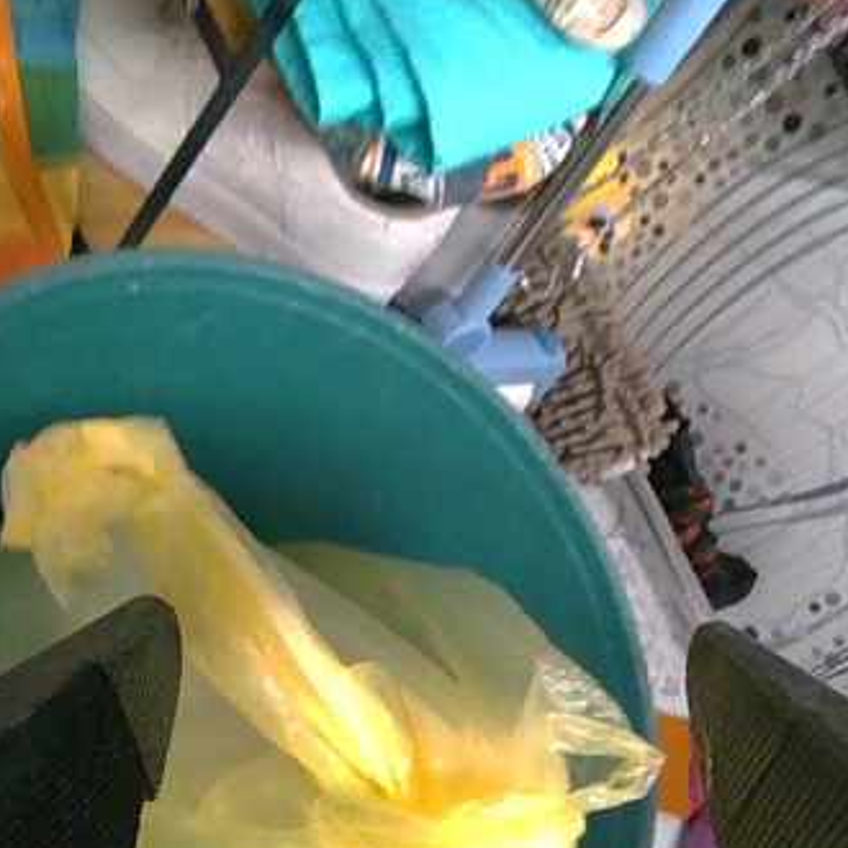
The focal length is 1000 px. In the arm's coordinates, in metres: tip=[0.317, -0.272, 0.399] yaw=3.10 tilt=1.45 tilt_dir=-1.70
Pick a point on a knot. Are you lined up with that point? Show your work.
Knot: at (404, 795)
Going straight down, the gripper lands at: (297, 700)
Error right in the image ≈ 0.022 m
Error up in the image ≈ -0.014 m
Image right, in the arm's axes = (cos(yaw), sin(yaw)) = (cos(3.10), sin(3.10)) = (-0.999, 0.042)
Image up, in the arm's axes = (-sin(yaw), cos(yaw)) = (-0.042, -0.999)
Move = error right * image right + error up * image up = 0.022 * (-0.999, 0.042) + (-0.014) * (-0.042, -0.999) = (-0.021, 0.015) m
New position = tip + move = (0.317, -0.272) + (-0.021, 0.015) = (0.296, -0.257) m
Distance to move = sqrt((-0.021)^2 + 0.015^2) = 0.026 m
Lined up (within 0.02 m)? 0.026 >= 0.02, so no
